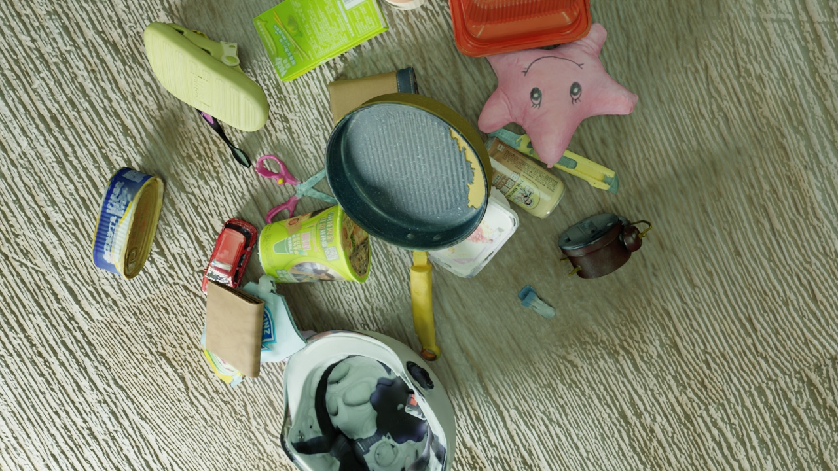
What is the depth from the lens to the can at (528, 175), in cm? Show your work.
Edge pixels: (485, 147), (562, 198)
True span across the line of sight ≈ 11.8 cm
Span in the image = sqrt((562 - 485)^2 + (198 - 147)^2) = 92 px
Focal length ≈ 600 px
Depth = focal length * true span / span in the image = 600 * 11.8 / 92 = 77.0 cm
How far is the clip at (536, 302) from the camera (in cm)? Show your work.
Edge pixels: (521, 289), (551, 318)
True span across the line of sight ≈ 5.8 cm
Span in the image = sqrt((551 - 521)^2 + (318 - 289)^2) = 42 px
Depth = focal length * true span / span in the image = 600 * 5.8 / 42 = 82.9 cm
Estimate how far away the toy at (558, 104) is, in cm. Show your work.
Edge pixels: (480, 130), (605, 69)
True span across the line of sight ≈ 17.2 cm
Span in the image = sqrt((605 - 480)^2 + (130 - 69)^2) = 139 px
Depth = focal length * true span / span in the image = 600 * 17.2 / 139 = 74.2 cm
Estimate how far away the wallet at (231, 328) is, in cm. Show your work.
Edge pixels: (211, 280), (255, 377)
True span across the line of sight ≈ 13.9 cm
Span in the image = sqrt((255 - 211)^2 + (377 - 280)^2) = 107 px
Depth = focal length * true span / span in the image = 600 * 13.9 / 107 = 77.9 cm
